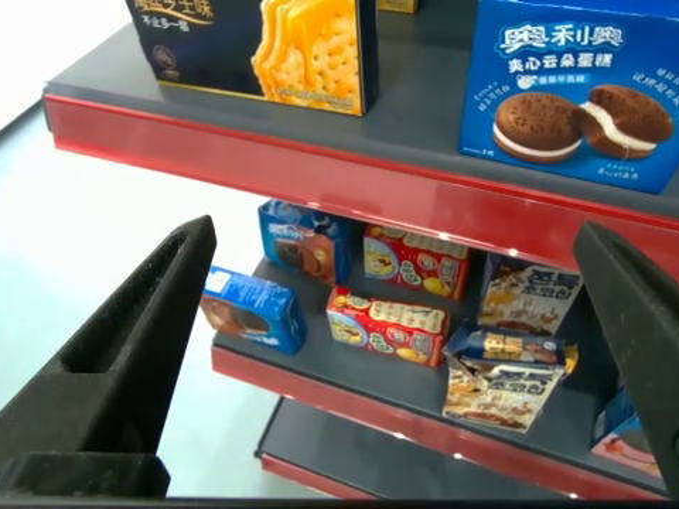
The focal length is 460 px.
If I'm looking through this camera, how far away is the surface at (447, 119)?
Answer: 28.4 centimeters
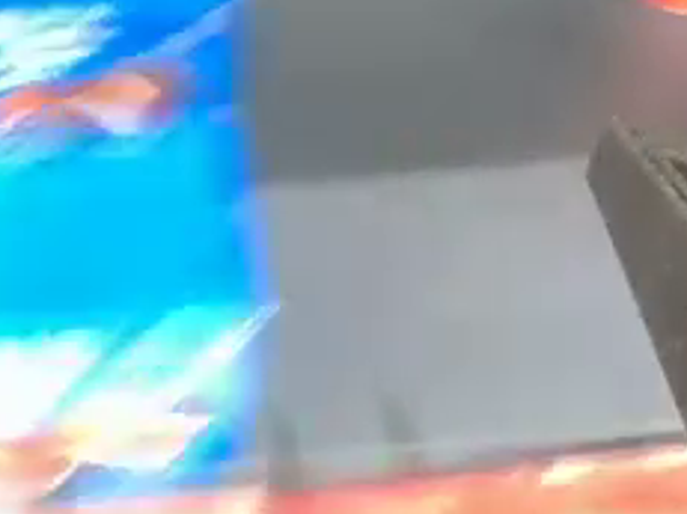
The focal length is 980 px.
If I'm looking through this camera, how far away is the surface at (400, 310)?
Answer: 36.4 centimeters
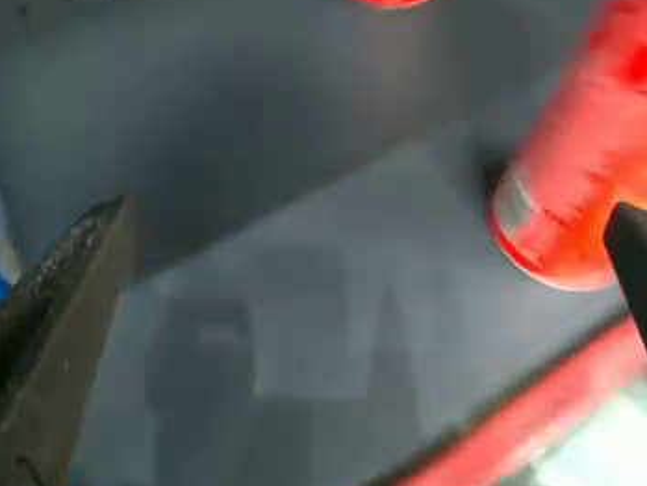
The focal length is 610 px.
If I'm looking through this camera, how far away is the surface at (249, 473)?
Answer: 22.3 centimeters
